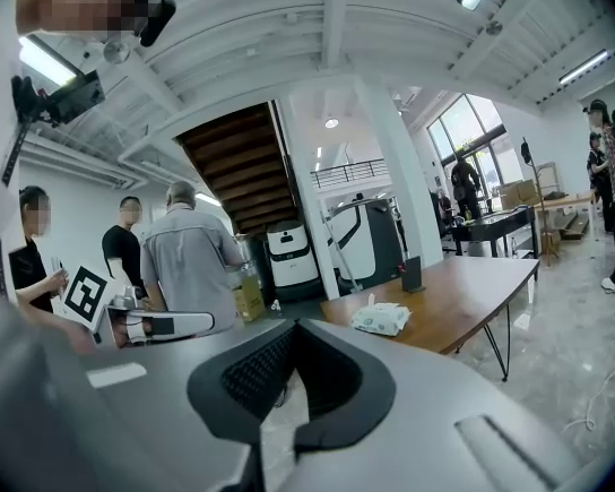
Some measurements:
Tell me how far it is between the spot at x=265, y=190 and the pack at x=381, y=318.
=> 275.1 cm
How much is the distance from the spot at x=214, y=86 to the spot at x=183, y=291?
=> 195.3 cm
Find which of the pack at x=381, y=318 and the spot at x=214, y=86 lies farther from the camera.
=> The spot at x=214, y=86
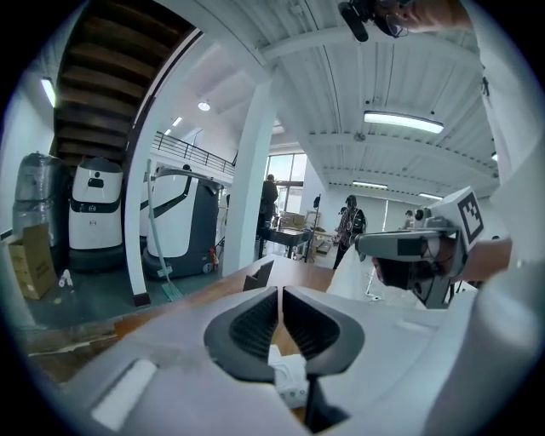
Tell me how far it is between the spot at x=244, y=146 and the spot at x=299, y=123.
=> 136.4 cm
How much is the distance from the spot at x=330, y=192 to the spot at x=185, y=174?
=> 528.8 cm
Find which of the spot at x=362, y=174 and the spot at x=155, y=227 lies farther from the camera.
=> The spot at x=362, y=174
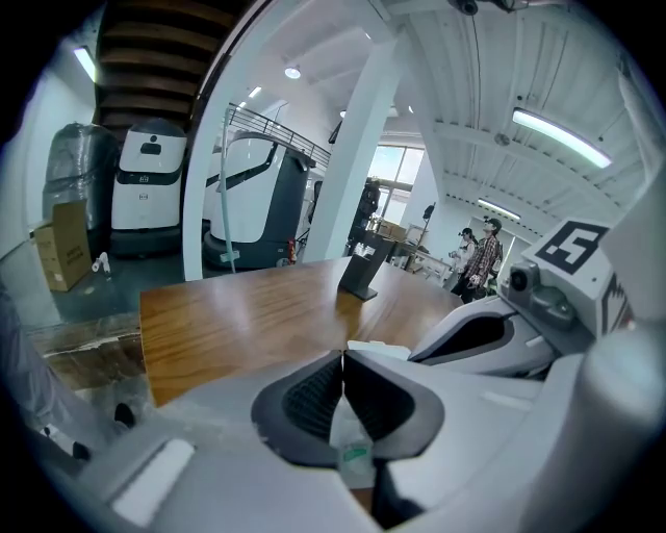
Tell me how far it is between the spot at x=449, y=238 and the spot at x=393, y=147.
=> 389.1 cm
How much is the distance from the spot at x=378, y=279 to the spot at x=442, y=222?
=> 527.5 cm
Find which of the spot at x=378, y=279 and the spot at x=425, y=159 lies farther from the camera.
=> The spot at x=425, y=159
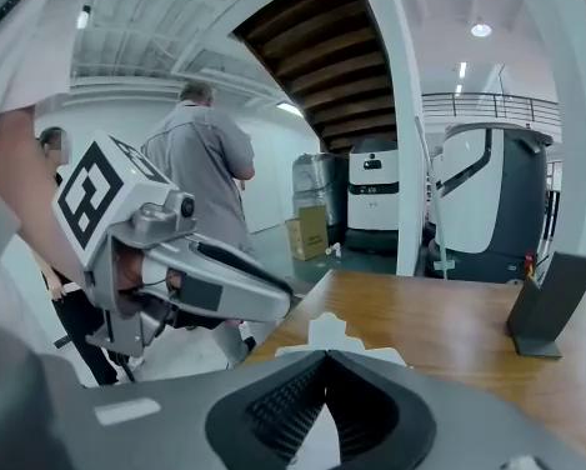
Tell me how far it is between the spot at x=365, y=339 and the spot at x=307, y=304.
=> 15.0 cm
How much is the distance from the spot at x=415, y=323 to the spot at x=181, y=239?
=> 35.1 cm
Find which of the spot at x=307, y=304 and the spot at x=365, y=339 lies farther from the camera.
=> The spot at x=307, y=304
